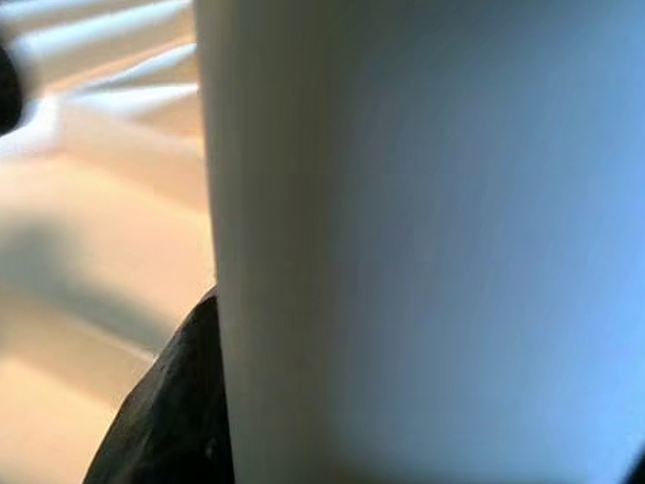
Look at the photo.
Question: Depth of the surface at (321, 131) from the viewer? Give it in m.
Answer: It's about 0.044m away.

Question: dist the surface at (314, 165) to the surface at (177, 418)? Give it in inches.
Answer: Approximately 1.4in.

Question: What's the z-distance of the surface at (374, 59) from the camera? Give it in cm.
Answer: Roughly 4.0cm from the viewpoint.

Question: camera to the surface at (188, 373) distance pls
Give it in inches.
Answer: Its depth is about 2.6in.

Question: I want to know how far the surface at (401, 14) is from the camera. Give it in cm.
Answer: Somewhere near 3.9cm.

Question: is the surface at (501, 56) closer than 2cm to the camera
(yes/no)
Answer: no

